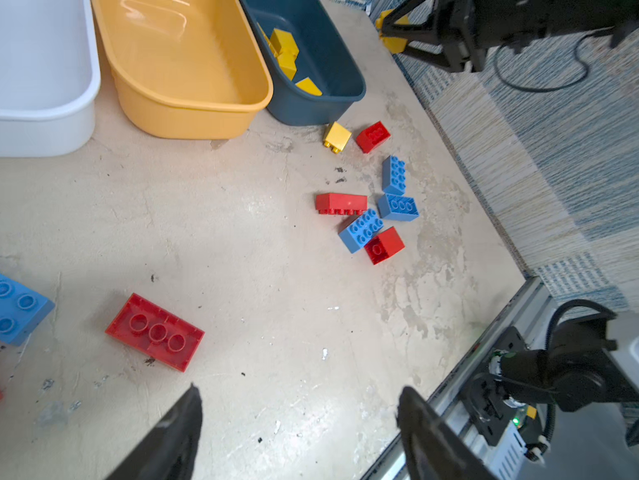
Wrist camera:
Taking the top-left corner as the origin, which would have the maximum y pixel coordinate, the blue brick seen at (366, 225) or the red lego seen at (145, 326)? the red lego
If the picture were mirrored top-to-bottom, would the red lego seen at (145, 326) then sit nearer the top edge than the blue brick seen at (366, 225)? yes
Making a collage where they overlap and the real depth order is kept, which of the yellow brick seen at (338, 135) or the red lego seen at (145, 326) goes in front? the red lego
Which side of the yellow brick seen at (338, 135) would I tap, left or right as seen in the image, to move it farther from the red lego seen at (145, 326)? left
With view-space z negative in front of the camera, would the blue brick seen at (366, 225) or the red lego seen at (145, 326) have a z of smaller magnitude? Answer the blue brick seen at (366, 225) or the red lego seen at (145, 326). the red lego
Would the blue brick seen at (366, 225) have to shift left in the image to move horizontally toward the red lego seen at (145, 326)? yes
